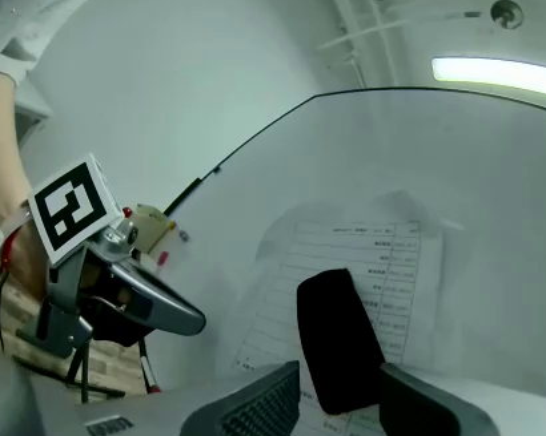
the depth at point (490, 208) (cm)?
Approximately 13.4 cm.
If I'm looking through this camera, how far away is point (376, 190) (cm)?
Depth: 24.1 cm.
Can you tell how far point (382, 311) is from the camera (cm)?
Roughly 13.5 cm from the viewpoint.
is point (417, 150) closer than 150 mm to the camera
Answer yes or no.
no
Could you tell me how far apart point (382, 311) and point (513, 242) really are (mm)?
They're about 147 mm apart.
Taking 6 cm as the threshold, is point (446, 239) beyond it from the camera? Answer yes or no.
yes
